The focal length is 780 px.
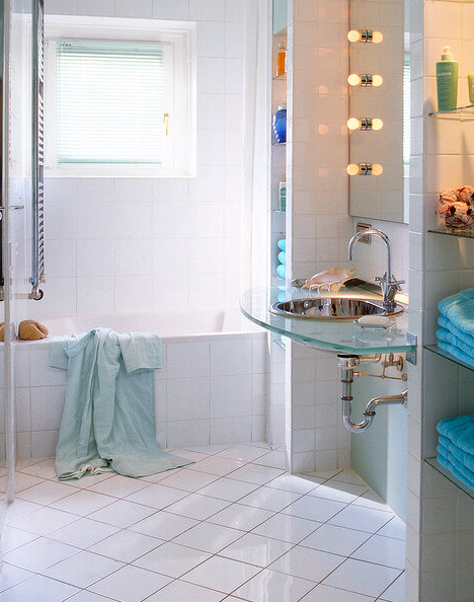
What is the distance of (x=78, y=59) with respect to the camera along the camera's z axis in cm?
433

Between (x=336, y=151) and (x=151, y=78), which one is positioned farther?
(x=151, y=78)

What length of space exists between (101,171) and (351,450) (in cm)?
207

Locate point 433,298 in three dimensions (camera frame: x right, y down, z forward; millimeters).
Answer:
(529, -7, 2063)

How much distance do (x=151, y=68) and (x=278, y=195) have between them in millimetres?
1351

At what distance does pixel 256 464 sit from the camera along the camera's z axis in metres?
3.58

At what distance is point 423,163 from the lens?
2009 millimetres

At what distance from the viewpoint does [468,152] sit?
202cm

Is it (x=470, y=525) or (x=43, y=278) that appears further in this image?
(x=43, y=278)

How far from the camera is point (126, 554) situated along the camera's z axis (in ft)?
9.15

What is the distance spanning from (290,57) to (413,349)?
158cm

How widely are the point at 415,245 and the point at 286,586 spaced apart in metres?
1.17

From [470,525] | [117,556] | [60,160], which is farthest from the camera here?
[60,160]

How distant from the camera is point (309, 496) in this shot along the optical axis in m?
3.21

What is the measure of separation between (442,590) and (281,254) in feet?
5.76

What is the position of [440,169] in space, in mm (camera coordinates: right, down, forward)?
(543, -349, 2017)

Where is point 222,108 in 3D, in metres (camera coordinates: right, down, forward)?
(-0.08, -1.08, 4.31)

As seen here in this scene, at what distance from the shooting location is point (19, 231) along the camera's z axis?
378 cm

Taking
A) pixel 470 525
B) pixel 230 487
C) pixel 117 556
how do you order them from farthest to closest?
1. pixel 230 487
2. pixel 117 556
3. pixel 470 525

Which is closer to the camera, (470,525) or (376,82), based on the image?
(470,525)

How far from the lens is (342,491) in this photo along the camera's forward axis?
3.25 meters

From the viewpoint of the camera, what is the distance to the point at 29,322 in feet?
12.5

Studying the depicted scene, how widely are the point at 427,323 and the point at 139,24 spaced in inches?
114
